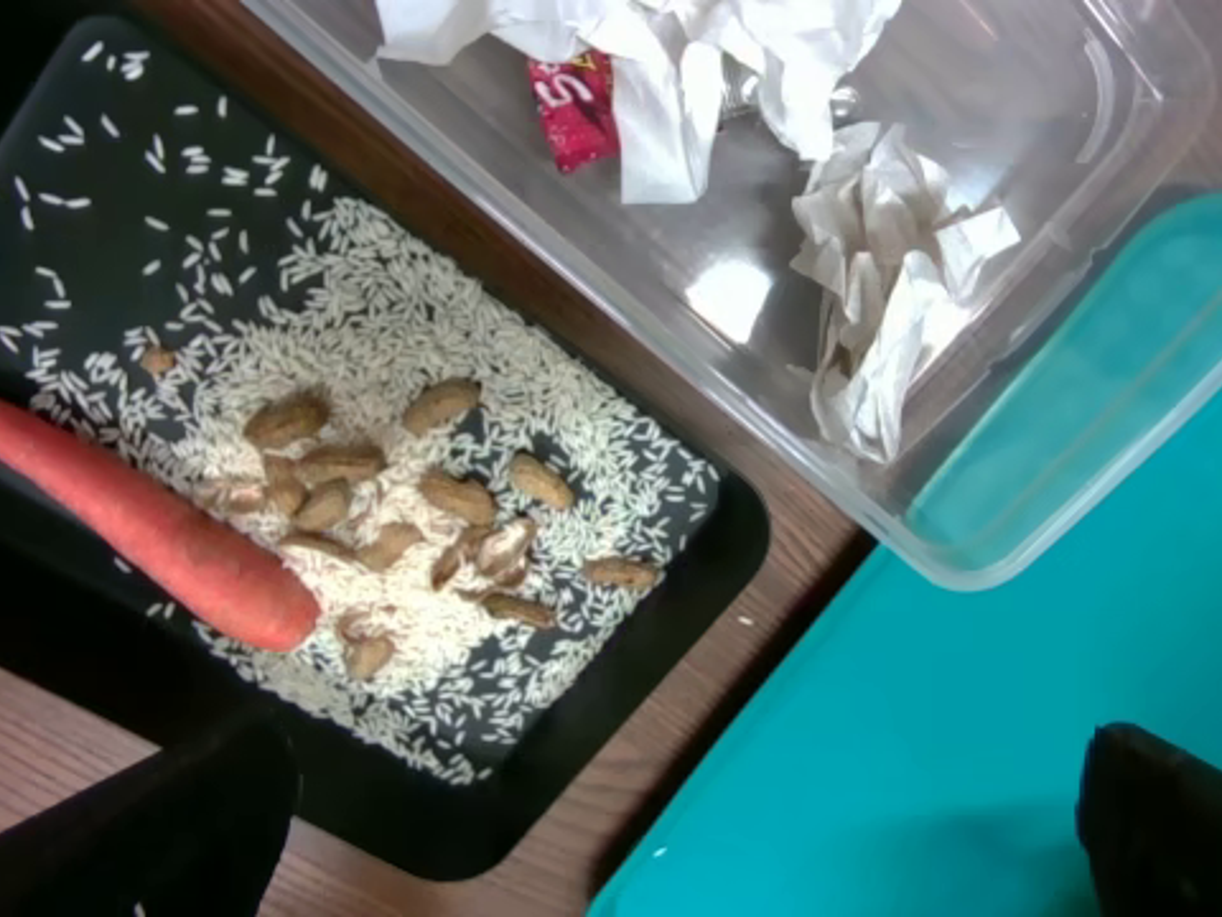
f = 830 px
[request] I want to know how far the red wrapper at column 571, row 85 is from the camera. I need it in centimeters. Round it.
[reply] 22 cm
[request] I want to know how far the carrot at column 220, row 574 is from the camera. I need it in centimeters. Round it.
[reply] 27 cm
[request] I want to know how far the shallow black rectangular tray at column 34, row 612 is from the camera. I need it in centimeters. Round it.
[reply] 27 cm
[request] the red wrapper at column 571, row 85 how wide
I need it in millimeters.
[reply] 20 mm
